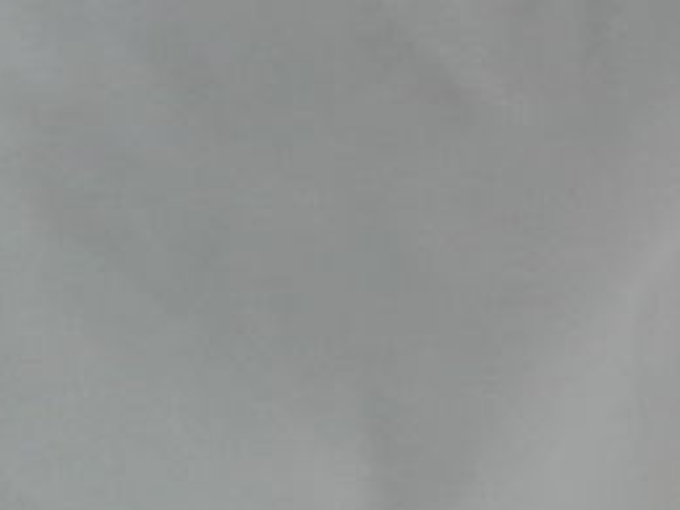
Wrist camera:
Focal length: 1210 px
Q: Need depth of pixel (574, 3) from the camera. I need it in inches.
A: The camera is 9.9in from pixel (574, 3).
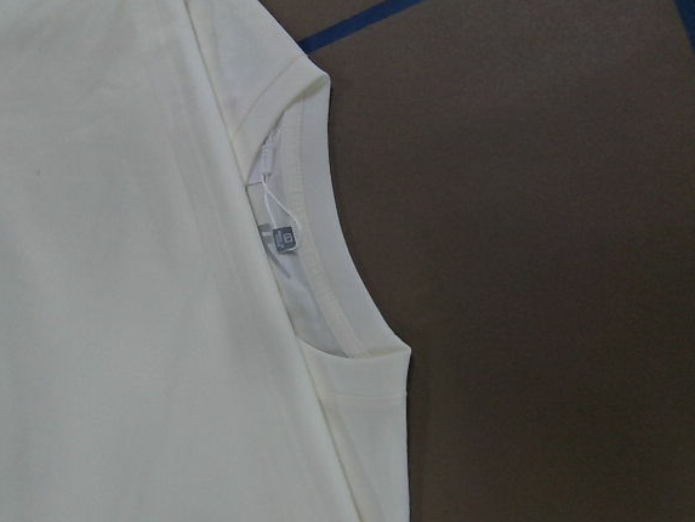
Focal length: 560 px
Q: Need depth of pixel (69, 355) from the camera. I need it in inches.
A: The camera is 14.4in from pixel (69, 355).
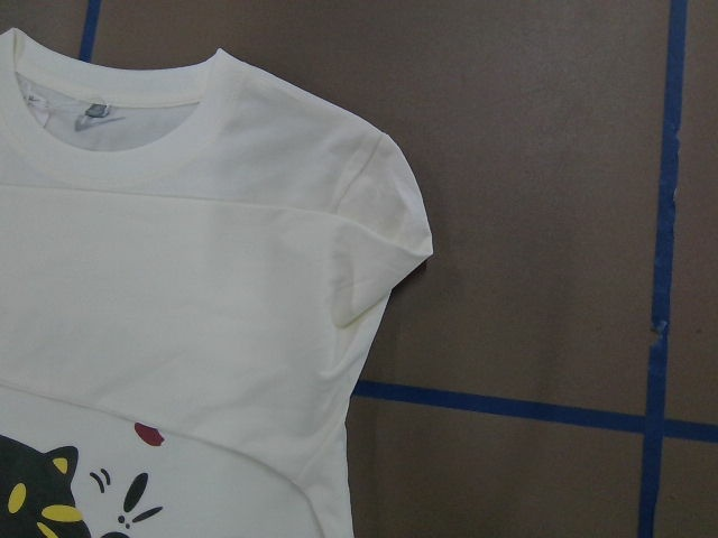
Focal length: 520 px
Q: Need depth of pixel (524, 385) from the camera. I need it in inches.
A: The camera is 12.1in from pixel (524, 385).
